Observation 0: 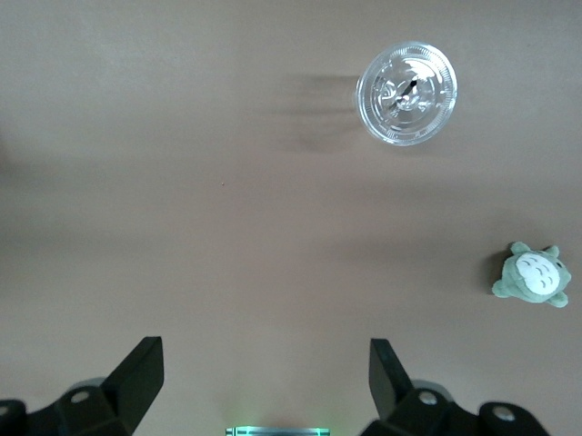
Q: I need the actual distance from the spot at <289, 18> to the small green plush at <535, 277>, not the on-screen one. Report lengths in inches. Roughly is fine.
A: About 19 inches, straight-line.
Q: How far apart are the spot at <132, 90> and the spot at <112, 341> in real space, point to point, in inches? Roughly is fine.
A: Just about 16 inches.
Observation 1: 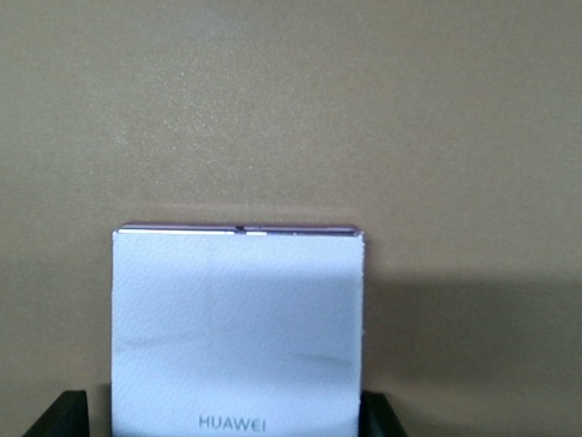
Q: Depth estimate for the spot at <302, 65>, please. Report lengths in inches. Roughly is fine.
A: 6 inches or so.
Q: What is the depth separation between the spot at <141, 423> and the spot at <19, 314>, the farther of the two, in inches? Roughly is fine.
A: Roughly 1 inch.
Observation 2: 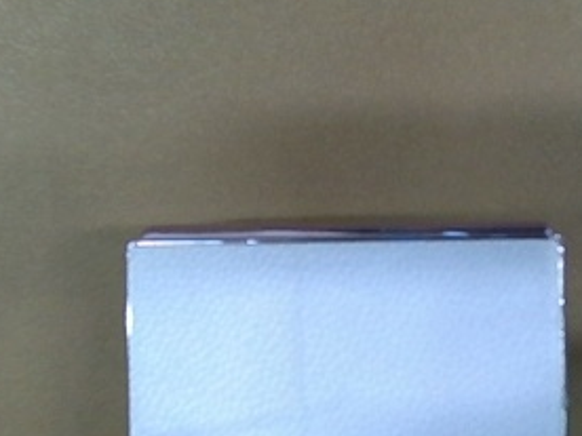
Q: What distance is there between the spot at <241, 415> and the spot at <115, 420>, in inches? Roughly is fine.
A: Straight line: 2 inches.
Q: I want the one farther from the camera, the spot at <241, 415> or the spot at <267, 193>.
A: The farther one is the spot at <267, 193>.
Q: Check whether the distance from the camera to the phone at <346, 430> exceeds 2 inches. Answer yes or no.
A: Yes
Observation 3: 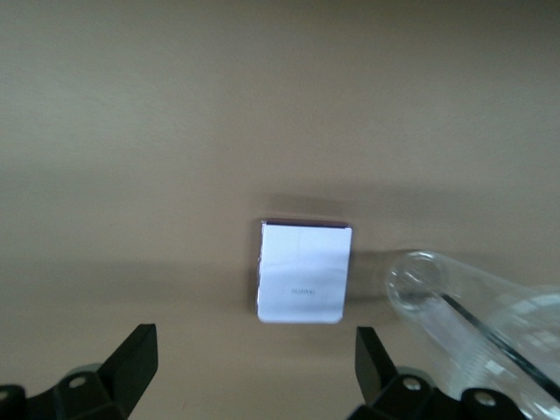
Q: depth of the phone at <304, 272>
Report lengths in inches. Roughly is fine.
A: 11 inches, roughly.
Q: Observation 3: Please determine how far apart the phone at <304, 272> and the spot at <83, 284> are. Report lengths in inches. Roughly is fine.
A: Roughly 7 inches in a straight line.
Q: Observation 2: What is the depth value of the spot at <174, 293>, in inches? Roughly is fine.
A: 5 inches, roughly.
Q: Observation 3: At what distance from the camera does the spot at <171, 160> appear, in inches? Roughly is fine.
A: The depth is 11 inches.
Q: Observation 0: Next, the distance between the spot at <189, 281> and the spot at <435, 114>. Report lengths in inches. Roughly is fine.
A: My estimate is 17 inches.
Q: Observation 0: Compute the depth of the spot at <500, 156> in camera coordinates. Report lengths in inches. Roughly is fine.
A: Estimated at 20 inches.
